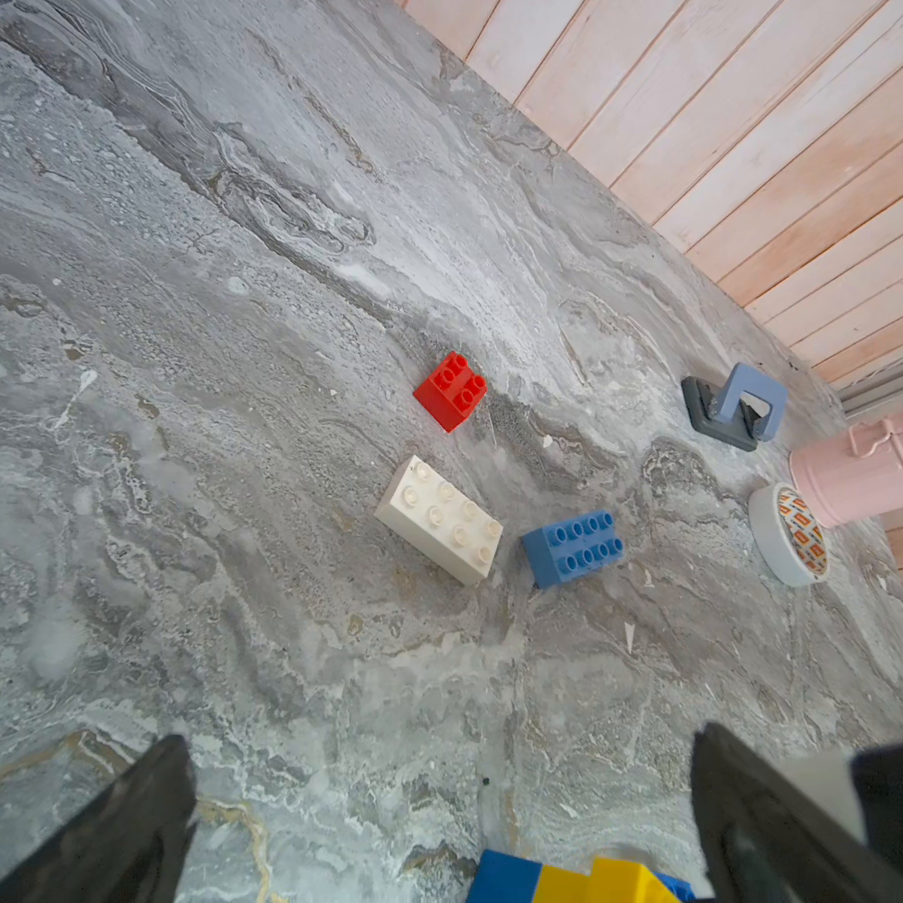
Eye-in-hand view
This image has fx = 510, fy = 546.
If a robot sorting these two by position mixed up its rule and ordered them left-to-right instead of right-to-left, which comes first, the white lego brick at (423, 509) or the long blue brick at (573, 547)? the white lego brick
Seen from the reverse side of a transparent slide of this photo, which side of the white lego brick at (423, 509) is the long blue brick at (573, 547) on: left or right? left
